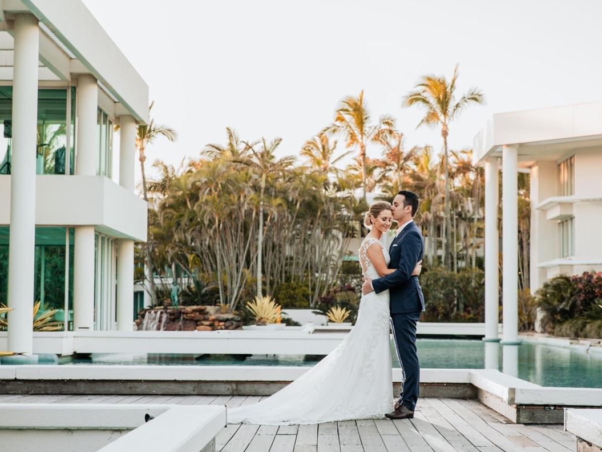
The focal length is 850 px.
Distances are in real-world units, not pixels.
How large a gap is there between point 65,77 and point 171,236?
2001cm

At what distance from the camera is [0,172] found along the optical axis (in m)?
17.6

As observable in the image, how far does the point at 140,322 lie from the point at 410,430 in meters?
19.4

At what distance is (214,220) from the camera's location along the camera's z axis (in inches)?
1359

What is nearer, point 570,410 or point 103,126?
point 570,410

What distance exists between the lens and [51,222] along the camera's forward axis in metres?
17.3

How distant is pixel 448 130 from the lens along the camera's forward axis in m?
35.5

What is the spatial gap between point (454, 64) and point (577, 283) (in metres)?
12.1

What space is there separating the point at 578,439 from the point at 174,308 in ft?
63.4

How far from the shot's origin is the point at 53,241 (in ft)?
59.3

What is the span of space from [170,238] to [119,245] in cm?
1509

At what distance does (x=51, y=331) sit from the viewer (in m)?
17.4

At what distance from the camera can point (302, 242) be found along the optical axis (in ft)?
124

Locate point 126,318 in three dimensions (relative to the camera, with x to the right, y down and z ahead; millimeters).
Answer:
(-4579, 2410, 22278)

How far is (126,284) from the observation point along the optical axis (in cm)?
2220

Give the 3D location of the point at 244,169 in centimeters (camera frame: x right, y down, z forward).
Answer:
(-228, -228, 3428)

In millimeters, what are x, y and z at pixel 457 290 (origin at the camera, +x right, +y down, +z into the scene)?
(6120, 2502, 33083)

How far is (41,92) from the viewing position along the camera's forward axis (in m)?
18.5

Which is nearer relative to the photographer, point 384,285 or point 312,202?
point 384,285

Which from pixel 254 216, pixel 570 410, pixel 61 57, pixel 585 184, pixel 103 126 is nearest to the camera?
pixel 570 410

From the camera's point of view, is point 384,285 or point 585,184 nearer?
point 384,285

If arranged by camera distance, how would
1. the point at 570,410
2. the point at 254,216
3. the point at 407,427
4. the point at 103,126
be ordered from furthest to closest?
the point at 254,216 → the point at 103,126 → the point at 407,427 → the point at 570,410

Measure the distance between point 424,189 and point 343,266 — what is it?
655 centimetres
